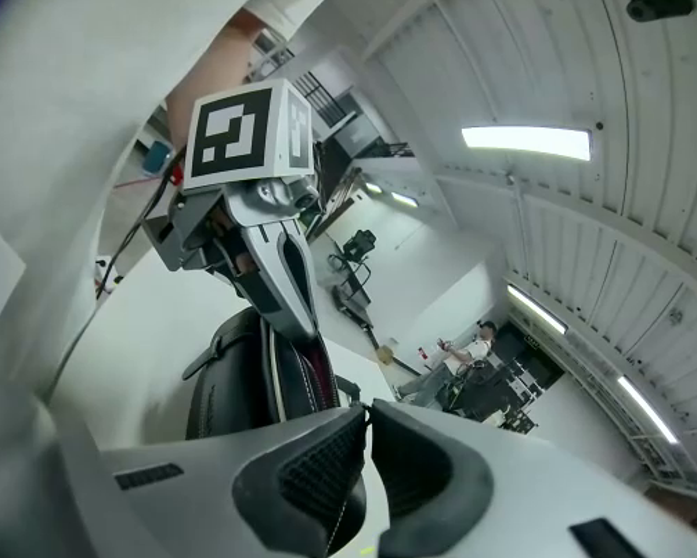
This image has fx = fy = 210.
Along the camera's viewing axis, the surface at (425, 294) is 3.37 m out.
The scene depth at the surface at (537, 213) is 1.84 m.
The distance between the lens and the surface at (555, 342) is 2.73 m.
The scene depth at the surface at (351, 323) is 3.44 m.
